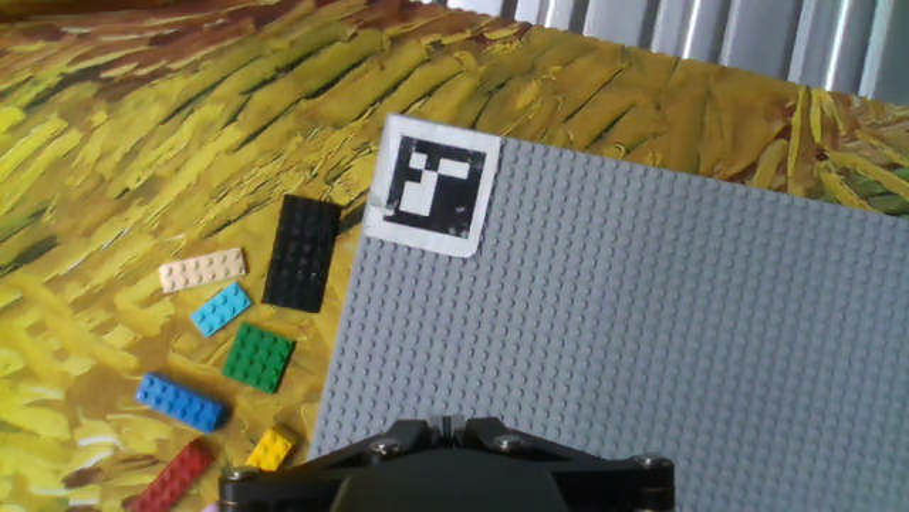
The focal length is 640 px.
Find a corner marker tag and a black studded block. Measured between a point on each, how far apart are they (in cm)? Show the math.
Corner marker tag: pixel (436, 165), depth: about 36.1 cm
Black studded block: pixel (310, 218), depth: about 36.4 cm
Gap in the image plane: about 7.8 cm
Depth gap = 36.4 - 36.1 = 0.3 cm
Straight-line distance = sqrt(gap in the image plane^2 + depth gap^2) = sqrt(7.8^2 + 0.3^2) = 7.8 cm
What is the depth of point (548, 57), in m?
0.364
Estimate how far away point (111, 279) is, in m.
0.370
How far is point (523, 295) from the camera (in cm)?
35.2
